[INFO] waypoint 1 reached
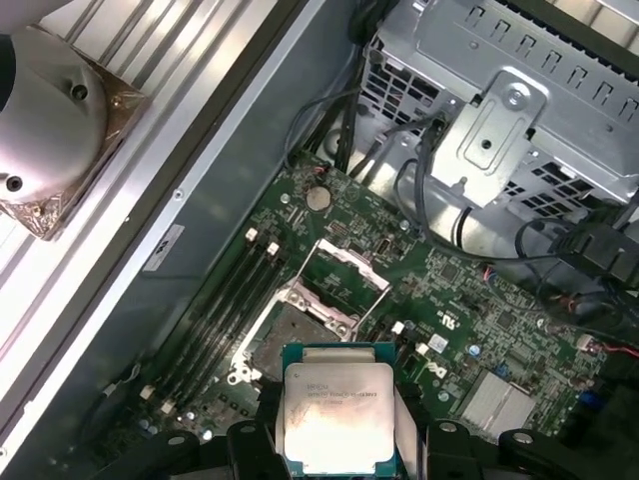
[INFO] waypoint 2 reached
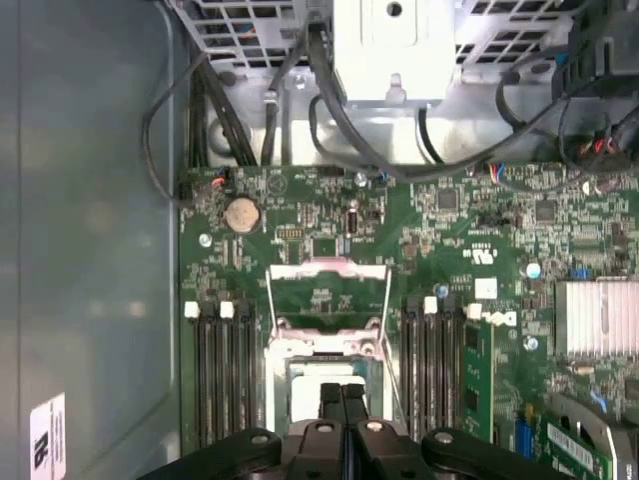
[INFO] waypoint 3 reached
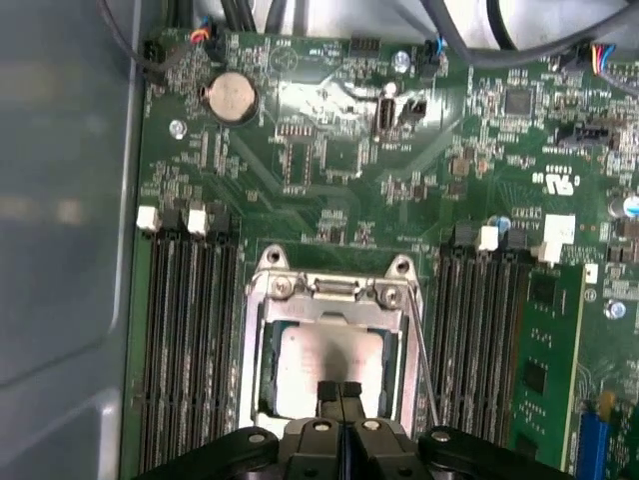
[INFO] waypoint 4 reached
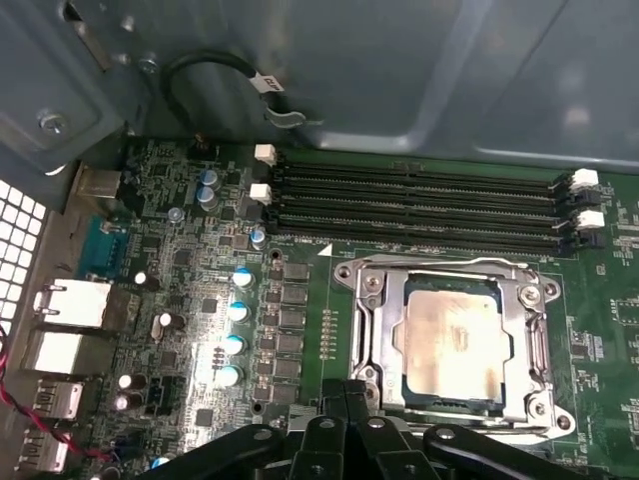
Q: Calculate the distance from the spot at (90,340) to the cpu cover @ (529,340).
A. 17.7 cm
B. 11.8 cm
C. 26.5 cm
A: A.
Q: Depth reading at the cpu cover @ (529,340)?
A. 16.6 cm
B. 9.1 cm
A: A.
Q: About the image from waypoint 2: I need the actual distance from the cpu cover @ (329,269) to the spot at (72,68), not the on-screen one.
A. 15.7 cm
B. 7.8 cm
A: A.
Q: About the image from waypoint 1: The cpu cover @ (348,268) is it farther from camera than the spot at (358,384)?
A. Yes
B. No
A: A.
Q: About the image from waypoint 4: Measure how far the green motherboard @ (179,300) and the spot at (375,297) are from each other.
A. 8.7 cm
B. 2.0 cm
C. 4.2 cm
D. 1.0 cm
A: A.
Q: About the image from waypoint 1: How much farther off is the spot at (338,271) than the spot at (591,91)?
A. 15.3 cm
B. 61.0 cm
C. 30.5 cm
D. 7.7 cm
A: D.
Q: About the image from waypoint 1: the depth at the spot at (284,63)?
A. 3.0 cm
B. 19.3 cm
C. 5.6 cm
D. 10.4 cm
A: B.
